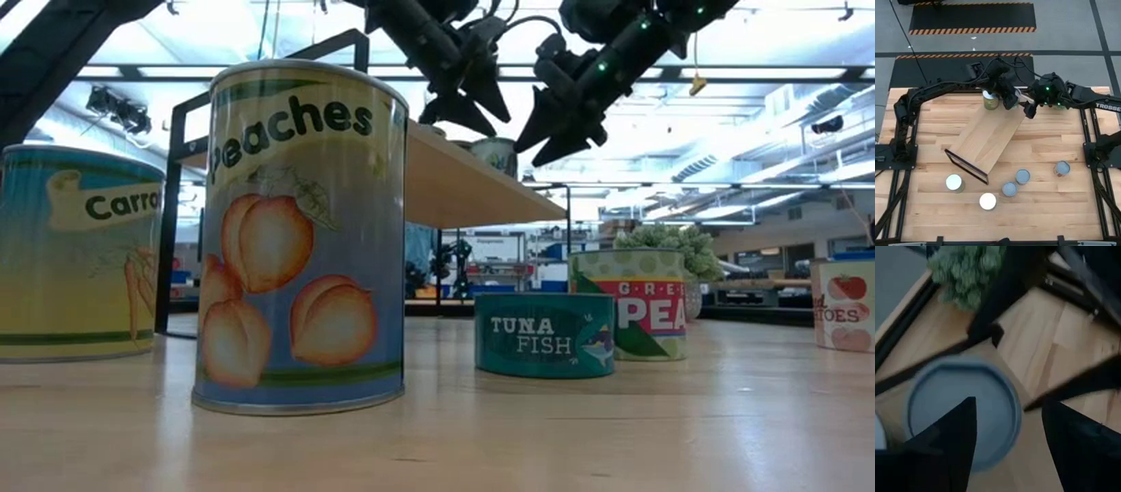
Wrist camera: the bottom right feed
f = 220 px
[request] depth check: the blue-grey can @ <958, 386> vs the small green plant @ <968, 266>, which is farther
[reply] Measured from the camera, the farther of the blue-grey can @ <958, 386> and the small green plant @ <968, 266> is the small green plant.
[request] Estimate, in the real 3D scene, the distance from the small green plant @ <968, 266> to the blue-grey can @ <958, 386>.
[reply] The Euclidean distance from the small green plant @ <968, 266> to the blue-grey can @ <958, 386> measures 23.9 cm.
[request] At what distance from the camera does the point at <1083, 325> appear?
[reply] Seen from the camera, the point at <1083, 325> lies at a depth of 47.5 cm.
